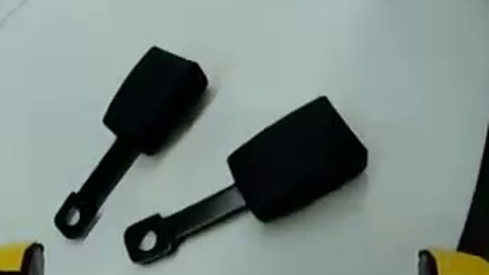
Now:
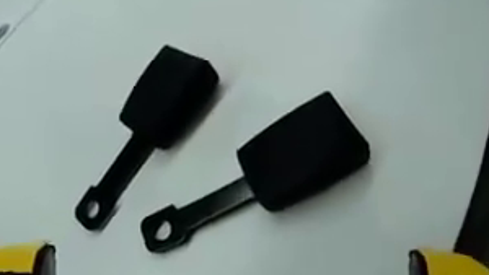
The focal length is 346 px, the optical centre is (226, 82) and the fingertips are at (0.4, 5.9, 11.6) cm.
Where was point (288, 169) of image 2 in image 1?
[281, 177]
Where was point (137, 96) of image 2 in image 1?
[122, 99]
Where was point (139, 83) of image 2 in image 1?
[124, 85]
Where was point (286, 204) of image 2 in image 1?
[278, 213]
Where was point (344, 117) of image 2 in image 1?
[341, 123]
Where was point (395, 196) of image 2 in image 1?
[392, 205]
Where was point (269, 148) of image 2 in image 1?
[262, 155]
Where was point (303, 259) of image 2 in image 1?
[296, 271]
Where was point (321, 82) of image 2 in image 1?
[314, 87]
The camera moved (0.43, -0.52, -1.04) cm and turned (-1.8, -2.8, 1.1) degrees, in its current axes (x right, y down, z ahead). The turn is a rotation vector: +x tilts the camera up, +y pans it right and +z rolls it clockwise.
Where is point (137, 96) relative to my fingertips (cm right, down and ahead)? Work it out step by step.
Match in image 1: (122, 99)
Lens distortion: small
Corrected for the turn = (122, 99) rotated by (1.8, 2.8, -1.1) degrees = (141, 90)
Parallax in y = 90 - 96 = -6 px, too small to triangulate
Depth by eye ≈ 26.4 cm
Right of the camera = (x - centre x) × depth / focal length = (137 - 226) × 26.4 / 346 = -6.8 cm
Down from the camera = (y - centre y) × depth / focal length = (96 - 82) × 26.4 / 346 = 1.1 cm
From the fingertips = (right, down, depth) - fingertips = (-6.8, 1.1, 26.4) - (0.4, 5.9, 11.6) = (-7.2, -4.8, 14.8) cm
Between the fingers? no
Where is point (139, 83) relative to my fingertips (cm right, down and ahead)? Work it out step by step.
Match in image 1: (124, 85)
Lens distortion: small
Corrected for the turn = (124, 85) rotated by (1.8, 2.8, -1.1) degrees = (142, 76)
Parallax in y = 76 - 83 = -7 px, too small to triangulate
Depth by eye ≈ 26.9 cm
Right of the camera = (x - centre x) × depth / focal length = (139 - 226) × 26.9 / 346 = -6.8 cm
Down from the camera = (y - centre y) × depth / focal length = (83 - 82) × 26.9 / 346 = 0.1 cm
From the fingertips = (right, down, depth) - fingertips = (-6.8, 0.1, 26.9) - (0.4, 5.9, 11.6) = (-7.2, -5.8, 15.3) cm
Between the fingers? no
